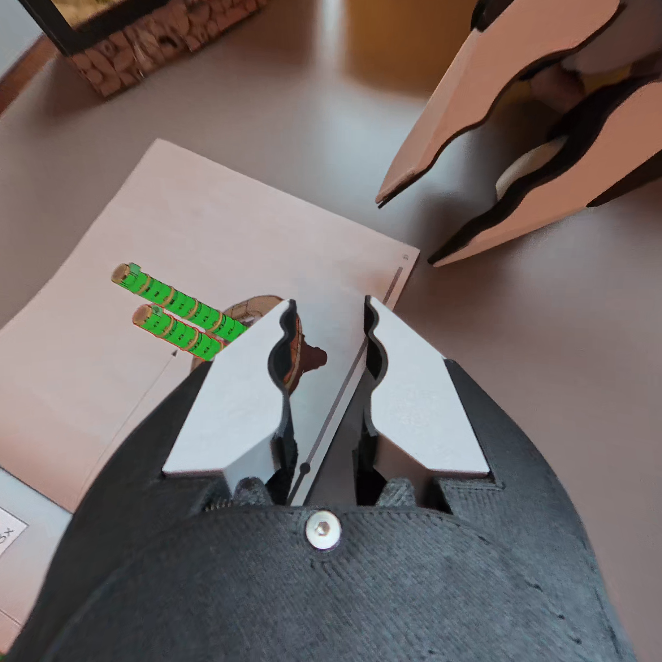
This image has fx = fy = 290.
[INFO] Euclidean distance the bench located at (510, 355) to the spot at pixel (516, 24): 130 mm
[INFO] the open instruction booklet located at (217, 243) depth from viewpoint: 165 mm
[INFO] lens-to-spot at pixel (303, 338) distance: 153 mm
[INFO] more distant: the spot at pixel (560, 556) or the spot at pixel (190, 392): the spot at pixel (190, 392)
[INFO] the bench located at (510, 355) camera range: 149 mm
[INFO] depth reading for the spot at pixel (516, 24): 94 mm
